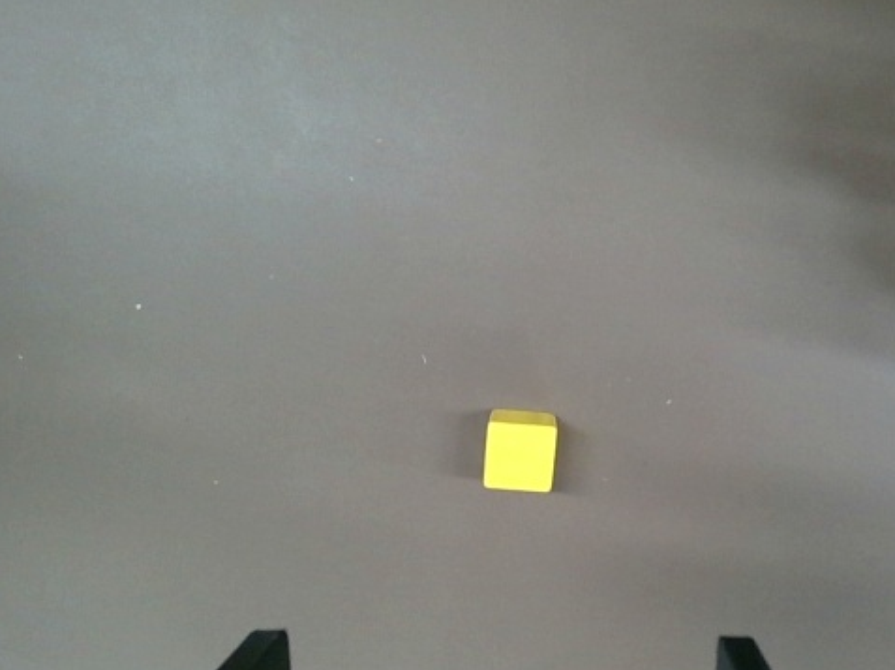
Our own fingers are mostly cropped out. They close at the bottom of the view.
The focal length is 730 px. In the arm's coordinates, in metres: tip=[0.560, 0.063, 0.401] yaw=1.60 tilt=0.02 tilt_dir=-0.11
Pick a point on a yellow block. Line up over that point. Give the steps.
Yellow block: at (522, 438)
Going straight down, the gripper lands at: (540, 395)
Error right in the picture ≈ -0.013 m
Error up in the picture ≈ -0.025 m
Picture right, in the arm's axes = (cos(yaw), sin(yaw)) = (cos(1.60), sin(1.60)) = (-0.029, 1.000)
Picture up, in the arm's axes = (-sin(yaw), cos(yaw)) = (-1.000, -0.029)
Move = error right · picture right + error up · picture up = -0.013 · (-0.029, 1.000) + (-0.025) · (-1.000, -0.029) = (0.025, -0.012) m
New position = tip + move = (0.560, 0.063) + (0.025, -0.012) = (0.585, 0.051) m
Distance to move = √(0.025² + (-0.012)²) = 0.028 m
Lined up before moving (within 0.02 m)? 0.028 ≥ 0.02, so no
